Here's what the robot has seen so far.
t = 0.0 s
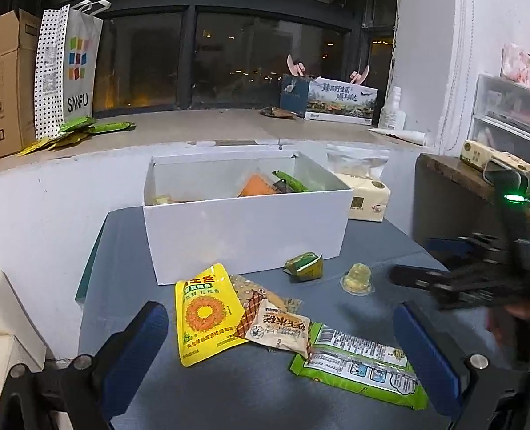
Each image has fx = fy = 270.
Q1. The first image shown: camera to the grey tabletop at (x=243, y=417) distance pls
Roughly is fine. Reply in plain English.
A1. 198 mm, roughly.

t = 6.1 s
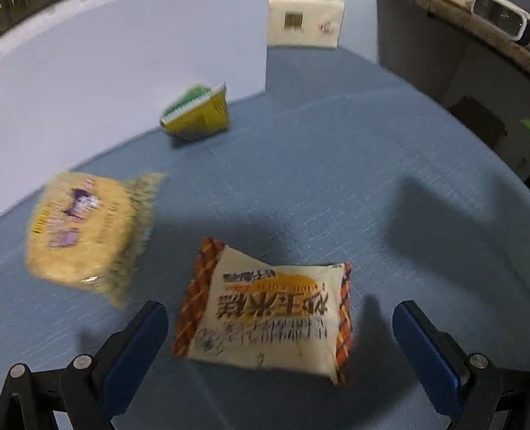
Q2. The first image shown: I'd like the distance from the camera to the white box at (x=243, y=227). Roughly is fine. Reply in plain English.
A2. Roughly 340 mm.

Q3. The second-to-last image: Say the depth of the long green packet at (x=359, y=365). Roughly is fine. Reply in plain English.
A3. It's 235 mm away.

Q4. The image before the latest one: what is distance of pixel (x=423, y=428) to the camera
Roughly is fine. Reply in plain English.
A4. Pixel (x=423, y=428) sits about 174 mm away.

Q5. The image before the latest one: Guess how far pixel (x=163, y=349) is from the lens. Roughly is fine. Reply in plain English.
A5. Maybe 256 mm.

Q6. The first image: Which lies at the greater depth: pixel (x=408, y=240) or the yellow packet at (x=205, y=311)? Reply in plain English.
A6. That would be pixel (x=408, y=240).

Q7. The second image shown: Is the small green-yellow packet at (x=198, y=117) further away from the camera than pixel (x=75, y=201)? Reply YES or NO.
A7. YES.

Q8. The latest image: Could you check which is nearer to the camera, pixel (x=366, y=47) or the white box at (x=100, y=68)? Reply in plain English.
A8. The white box at (x=100, y=68) is in front.

